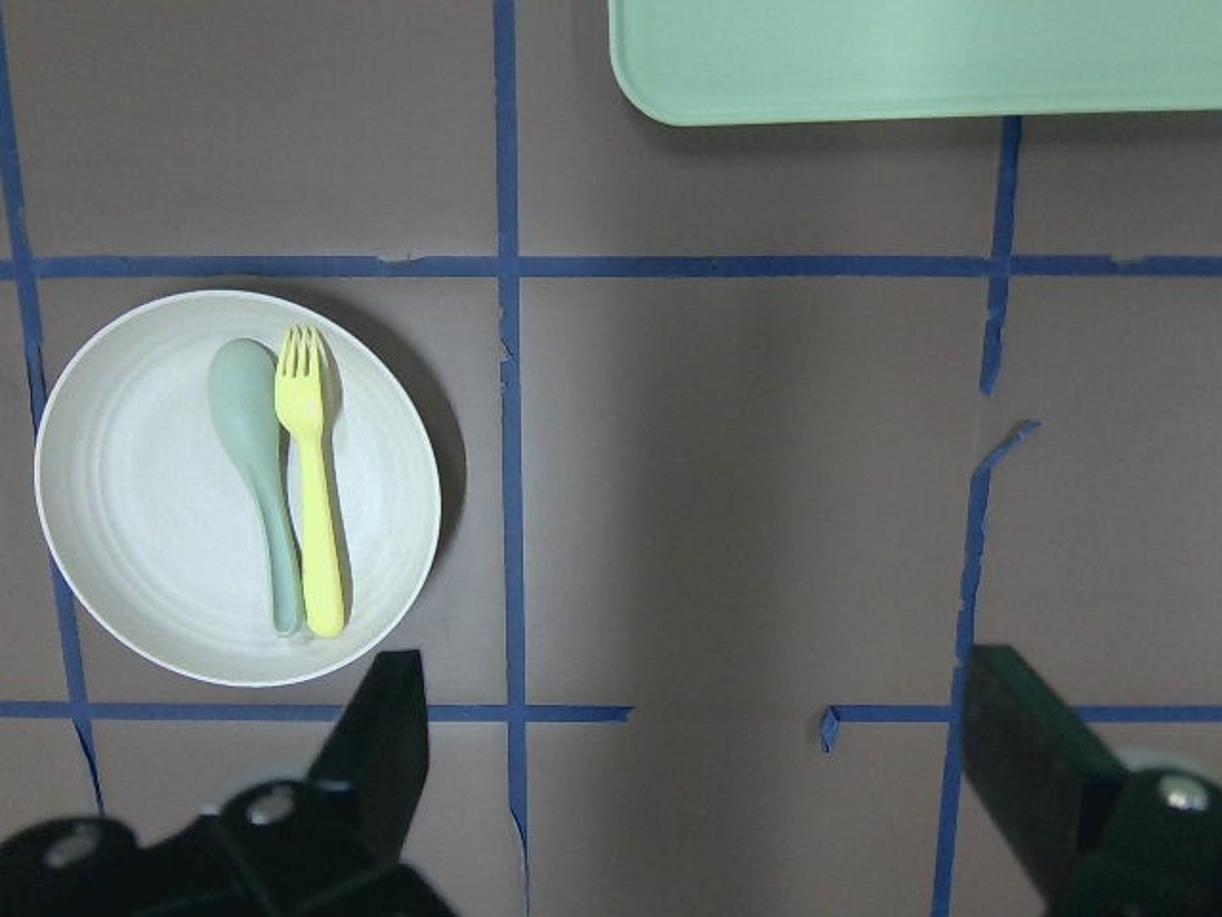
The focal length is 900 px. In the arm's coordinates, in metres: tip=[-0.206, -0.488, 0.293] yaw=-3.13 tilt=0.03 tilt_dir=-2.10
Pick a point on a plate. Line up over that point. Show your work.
Plate: at (146, 507)
Going straight down, the gripper lands at: (654, 423)
Error right in the image ≈ -0.261 m
Error up in the image ≈ -0.039 m
Image right, in the arm's axes = (cos(yaw), sin(yaw)) = (cos(-3.13), sin(-3.13)) = (-1.000, -0.012)
Image up, in the arm's axes = (-sin(yaw), cos(yaw)) = (0.012, -1.000)
Move = error right · image right + error up · image up = -0.261 · (-1.000, -0.012) + (-0.039) · (0.012, -1.000) = (0.261, 0.042) m
Target = tip + move = (-0.206, -0.488) + (0.261, 0.042) = (0.055, -0.446) m
Distance to move = √(0.261² + 0.042²) = 0.264 m
Lined up to begin with (within 0.02 m)? 0.264 ≥ 0.02, so no
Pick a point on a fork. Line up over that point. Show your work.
Fork: at (302, 358)
Going straight down, the gripper lands at: (654, 423)
Error right in the image ≈ -0.169 m
Error up in the image ≈ 0.037 m
Image right, in the arm's axes = (cos(yaw), sin(yaw)) = (cos(-3.13), sin(-3.13)) = (-1.000, -0.012)
Image up, in the arm's axes = (-sin(yaw), cos(yaw)) = (0.012, -1.000)
Move = error right · image right + error up · image up = -0.169 · (-1.000, -0.012) + 0.037 · (0.012, -1.000) = (0.169, -0.035) m
Target = tip + move = (-0.206, -0.488) + (0.169, -0.035) = (-0.037, -0.523) m
Distance to move = √(0.169² + (-0.035)²) = 0.173 m
Lined up to begin with (within 0.02 m)? 0.173 ≥ 0.02, so no
